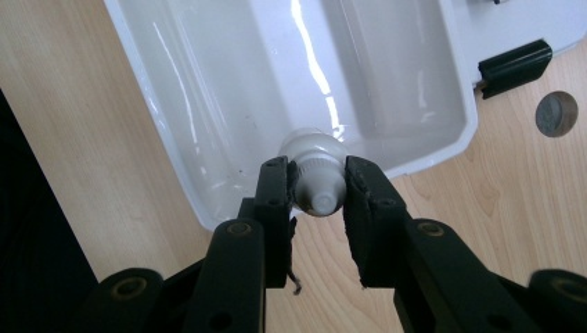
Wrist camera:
Question: The white plastic tub at (x=442, y=89) — depth? I need it in cm. Leave out the unit.
Answer: 20.3

Question: How far is the white plastic tub at (x=442, y=89) from the round grey disc at (x=555, y=113)? I need it in cm. Leave out the unit.
Answer: 22.1

Question: Which one is closer up, the round grey disc at (x=555, y=113) or the small white bottle at (x=317, y=172)?
Answer: small white bottle

Question: What's the z-distance of the spot at pixel (x=233, y=199) from the camera? I need it in cm. Leave out the unit.
Answer: 29.6

Question: The spot at pixel (x=345, y=171) further away than the spot at pixel (x=373, y=218)?
Answer: yes

